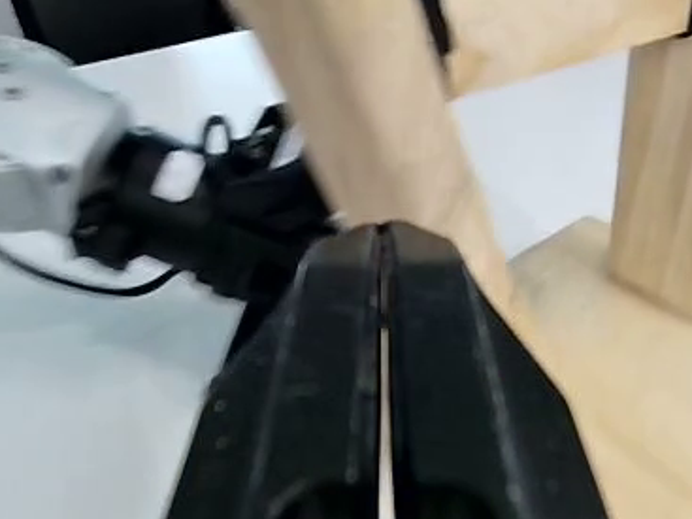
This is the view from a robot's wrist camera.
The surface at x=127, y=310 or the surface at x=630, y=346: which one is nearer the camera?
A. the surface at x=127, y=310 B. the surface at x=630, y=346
B
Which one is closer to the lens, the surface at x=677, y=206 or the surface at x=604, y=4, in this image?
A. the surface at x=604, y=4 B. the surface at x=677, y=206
A
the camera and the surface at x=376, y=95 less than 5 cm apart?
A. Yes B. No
B
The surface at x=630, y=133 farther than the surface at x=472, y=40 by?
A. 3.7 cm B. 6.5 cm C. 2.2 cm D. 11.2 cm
B
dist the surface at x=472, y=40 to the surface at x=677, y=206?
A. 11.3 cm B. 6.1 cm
A
